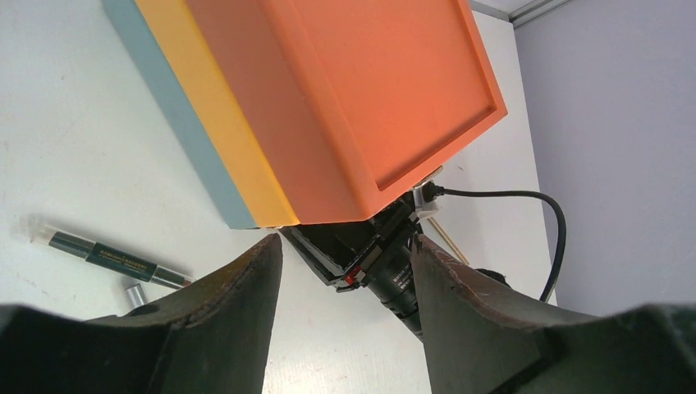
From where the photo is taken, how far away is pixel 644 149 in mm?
639

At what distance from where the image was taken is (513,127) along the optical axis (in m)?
0.693

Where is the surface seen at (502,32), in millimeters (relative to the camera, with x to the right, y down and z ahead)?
(309, -335, 707)

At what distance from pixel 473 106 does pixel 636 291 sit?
685mm

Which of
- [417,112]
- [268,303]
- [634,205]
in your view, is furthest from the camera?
[634,205]

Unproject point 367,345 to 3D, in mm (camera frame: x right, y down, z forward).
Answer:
(22, 183, 437)

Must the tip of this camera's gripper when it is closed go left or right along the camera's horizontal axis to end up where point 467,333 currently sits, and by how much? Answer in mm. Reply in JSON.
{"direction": "right", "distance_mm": 28}

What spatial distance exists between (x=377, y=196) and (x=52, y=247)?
0.263m

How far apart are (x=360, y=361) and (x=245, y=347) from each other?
1.219 feet

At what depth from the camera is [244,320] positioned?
95mm

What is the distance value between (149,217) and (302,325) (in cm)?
19.2

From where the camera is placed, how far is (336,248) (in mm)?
329

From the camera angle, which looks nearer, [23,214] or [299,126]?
[299,126]

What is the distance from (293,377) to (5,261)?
269 millimetres

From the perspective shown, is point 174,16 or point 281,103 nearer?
point 281,103

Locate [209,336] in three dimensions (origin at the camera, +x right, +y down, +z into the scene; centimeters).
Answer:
(-2.9, 2.8, 7.2)

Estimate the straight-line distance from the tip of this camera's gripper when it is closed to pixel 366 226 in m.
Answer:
0.196

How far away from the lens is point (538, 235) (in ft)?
2.331

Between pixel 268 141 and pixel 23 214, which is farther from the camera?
pixel 23 214

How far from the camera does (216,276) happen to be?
0.099 meters

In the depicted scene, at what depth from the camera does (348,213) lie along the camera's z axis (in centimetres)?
18.9

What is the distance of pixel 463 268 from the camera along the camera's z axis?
0.103m

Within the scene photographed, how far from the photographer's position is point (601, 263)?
717 millimetres

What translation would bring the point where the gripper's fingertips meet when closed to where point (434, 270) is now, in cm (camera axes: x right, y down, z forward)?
(2.7, 0.4, -4.3)

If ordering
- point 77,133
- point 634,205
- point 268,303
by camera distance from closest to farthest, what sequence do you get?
point 268,303 < point 77,133 < point 634,205

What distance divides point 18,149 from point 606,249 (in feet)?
2.945

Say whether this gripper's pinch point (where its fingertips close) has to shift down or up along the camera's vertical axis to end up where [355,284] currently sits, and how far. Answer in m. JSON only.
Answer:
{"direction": "down", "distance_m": 0.061}
